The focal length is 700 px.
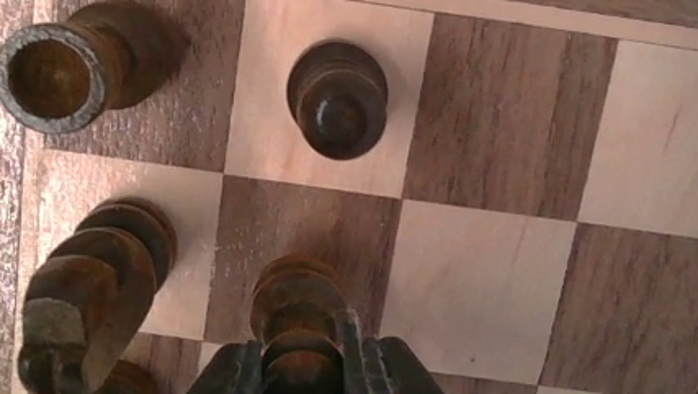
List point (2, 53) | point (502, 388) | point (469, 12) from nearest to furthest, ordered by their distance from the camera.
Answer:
point (2, 53), point (469, 12), point (502, 388)

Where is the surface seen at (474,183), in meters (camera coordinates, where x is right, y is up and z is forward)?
(0.020, 0.002, 0.117)

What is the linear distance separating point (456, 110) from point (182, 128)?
4.4 centimetres

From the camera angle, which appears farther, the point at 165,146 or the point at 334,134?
the point at 165,146

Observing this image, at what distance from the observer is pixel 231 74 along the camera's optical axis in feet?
0.359

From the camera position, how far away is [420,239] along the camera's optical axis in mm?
120

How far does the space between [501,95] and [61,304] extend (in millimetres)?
72

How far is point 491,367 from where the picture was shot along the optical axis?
5.02 inches

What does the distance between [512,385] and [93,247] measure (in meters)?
0.076

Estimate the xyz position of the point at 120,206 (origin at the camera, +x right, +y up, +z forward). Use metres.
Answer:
(-0.036, -0.002, 0.109)

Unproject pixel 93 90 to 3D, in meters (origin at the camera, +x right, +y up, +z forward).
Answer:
(-0.030, 0.012, 0.079)

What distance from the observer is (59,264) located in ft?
0.287

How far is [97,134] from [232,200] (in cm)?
2.5

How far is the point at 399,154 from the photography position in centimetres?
11.5

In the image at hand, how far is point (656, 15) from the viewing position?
0.363 ft

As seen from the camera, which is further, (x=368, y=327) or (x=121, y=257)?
(x=368, y=327)

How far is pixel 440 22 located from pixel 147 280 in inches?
2.33

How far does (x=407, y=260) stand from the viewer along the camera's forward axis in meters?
0.121

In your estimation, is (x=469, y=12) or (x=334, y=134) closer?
(x=334, y=134)

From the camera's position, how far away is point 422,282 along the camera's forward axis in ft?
0.400

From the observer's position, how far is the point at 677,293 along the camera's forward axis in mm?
125

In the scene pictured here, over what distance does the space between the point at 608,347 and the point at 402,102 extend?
0.057 meters

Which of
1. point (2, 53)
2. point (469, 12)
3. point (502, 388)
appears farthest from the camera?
point (502, 388)
